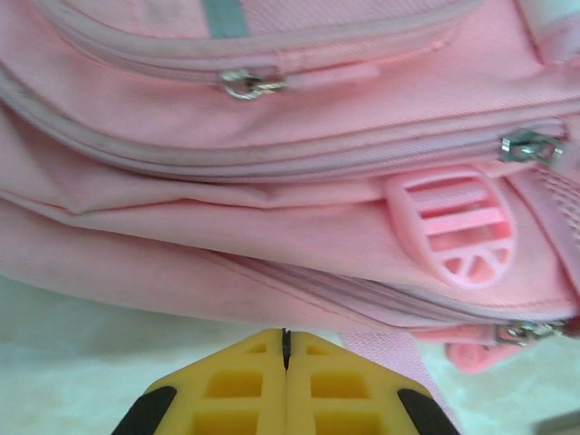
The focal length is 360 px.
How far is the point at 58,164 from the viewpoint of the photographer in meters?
0.108

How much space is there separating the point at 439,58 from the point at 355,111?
32 mm

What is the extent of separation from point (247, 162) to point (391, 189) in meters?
0.044

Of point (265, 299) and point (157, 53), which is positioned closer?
point (157, 53)

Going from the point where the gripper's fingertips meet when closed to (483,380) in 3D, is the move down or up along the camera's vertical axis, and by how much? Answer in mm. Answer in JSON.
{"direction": "down", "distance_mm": 32}

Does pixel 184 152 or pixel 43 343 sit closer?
pixel 184 152

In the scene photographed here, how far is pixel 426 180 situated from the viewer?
0.351 feet

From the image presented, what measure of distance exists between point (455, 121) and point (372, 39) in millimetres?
34

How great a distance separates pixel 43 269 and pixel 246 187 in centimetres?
7.2

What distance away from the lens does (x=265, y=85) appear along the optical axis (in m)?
0.099

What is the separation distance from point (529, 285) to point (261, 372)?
93 mm

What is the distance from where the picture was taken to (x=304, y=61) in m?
0.097

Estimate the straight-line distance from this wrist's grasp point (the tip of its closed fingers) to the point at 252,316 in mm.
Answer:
29

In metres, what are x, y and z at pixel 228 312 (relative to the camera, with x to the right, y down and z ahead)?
(-0.019, 0.031, 0.120)

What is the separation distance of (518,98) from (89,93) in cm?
12.6

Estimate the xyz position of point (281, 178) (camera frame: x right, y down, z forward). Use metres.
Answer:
(-0.001, -0.013, 0.106)

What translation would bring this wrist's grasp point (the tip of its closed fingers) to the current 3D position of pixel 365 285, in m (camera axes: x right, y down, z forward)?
(0.026, -0.013, 0.023)

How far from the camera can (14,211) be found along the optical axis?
11.4cm

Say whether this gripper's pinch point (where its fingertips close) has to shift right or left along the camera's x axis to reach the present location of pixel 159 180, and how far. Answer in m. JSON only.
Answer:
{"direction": "left", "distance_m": 0.038}

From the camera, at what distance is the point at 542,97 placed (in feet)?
0.348

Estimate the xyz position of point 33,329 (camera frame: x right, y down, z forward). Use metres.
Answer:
(-0.091, 0.039, 0.128)

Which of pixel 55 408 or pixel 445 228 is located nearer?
pixel 445 228

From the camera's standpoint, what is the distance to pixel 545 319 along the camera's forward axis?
0.113 m

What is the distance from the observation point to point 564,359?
15.1 centimetres

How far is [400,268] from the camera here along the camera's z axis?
10.7 cm
